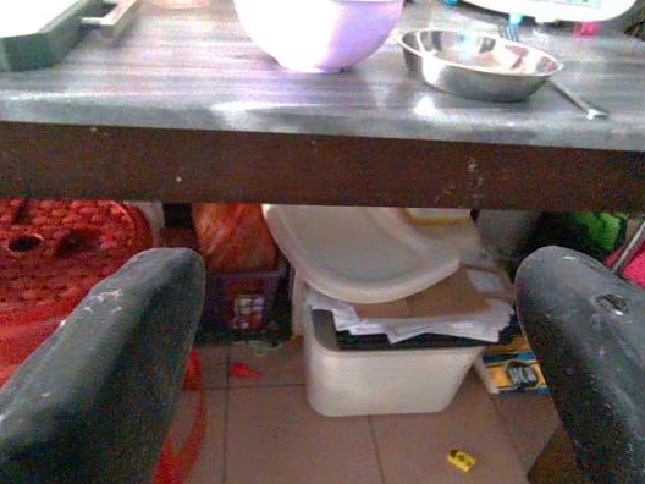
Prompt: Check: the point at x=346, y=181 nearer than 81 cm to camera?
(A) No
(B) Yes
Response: (B) Yes

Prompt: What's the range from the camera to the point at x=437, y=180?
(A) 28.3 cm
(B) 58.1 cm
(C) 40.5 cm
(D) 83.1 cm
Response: (C) 40.5 cm

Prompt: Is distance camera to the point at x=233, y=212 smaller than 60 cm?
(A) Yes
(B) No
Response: (B) No

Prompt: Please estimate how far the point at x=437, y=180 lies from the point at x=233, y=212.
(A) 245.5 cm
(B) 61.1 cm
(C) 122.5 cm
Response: (B) 61.1 cm

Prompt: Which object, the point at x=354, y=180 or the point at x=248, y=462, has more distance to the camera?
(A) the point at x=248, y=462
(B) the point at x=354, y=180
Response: (A) the point at x=248, y=462

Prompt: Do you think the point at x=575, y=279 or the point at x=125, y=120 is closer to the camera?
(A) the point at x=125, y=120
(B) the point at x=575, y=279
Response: (B) the point at x=575, y=279

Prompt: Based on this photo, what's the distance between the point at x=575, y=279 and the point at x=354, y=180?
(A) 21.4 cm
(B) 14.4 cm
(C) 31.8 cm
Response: (C) 31.8 cm

